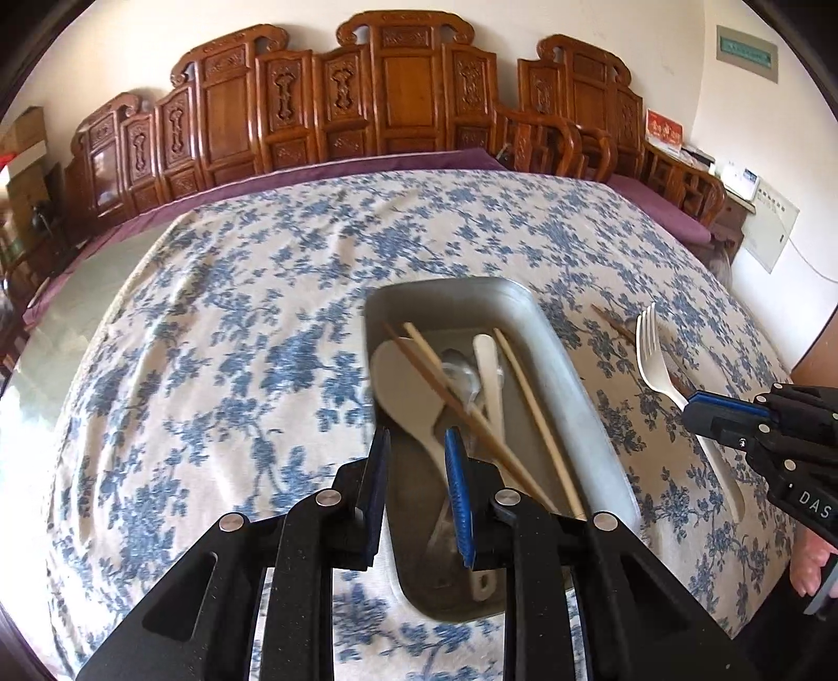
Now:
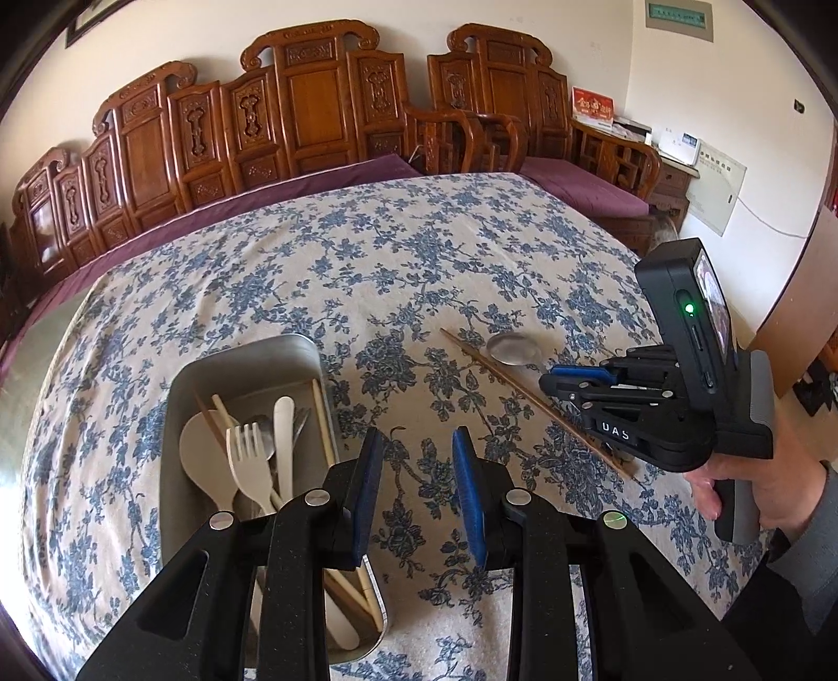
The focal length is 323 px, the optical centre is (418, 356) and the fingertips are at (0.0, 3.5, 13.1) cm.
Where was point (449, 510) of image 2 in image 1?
[624, 450]
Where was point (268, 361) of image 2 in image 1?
[461, 301]
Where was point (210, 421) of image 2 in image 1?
[404, 350]
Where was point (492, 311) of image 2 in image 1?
[623, 299]
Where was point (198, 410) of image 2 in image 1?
[388, 337]
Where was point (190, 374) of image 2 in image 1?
[380, 296]
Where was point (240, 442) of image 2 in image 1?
[444, 374]
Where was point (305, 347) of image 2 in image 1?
[508, 293]
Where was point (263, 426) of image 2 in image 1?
[458, 361]
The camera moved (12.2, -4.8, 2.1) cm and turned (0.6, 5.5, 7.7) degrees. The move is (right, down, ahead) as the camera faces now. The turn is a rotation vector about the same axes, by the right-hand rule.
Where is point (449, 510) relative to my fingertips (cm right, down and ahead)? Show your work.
Same point in image 1: (624, 450)
Lens distortion: too large to triangulate
Estimated depth ≈ 19.2 cm
Right of the camera ≈ 2.0 cm
Down from the camera ≈ 10.0 cm
From the fingertips = (right, down, depth) - fingertips = (2.0, 10.0, 19.2) - (0.0, 3.5, 13.1) = (2.0, 6.5, 6.1) cm
Between the fingers? no
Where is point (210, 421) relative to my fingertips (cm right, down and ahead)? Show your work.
Same point in image 1: (404, 350)
Lens distortion: too large to triangulate
Estimated depth ≈ 19.1 cm
Right of the camera ≈ -14.8 cm
Down from the camera ≈ 4.6 cm
From the fingertips = (right, down, depth) - fingertips = (-14.8, 4.6, 19.1) - (0.0, 3.5, 13.1) = (-14.8, 1.1, 6.0) cm
Between the fingers? no
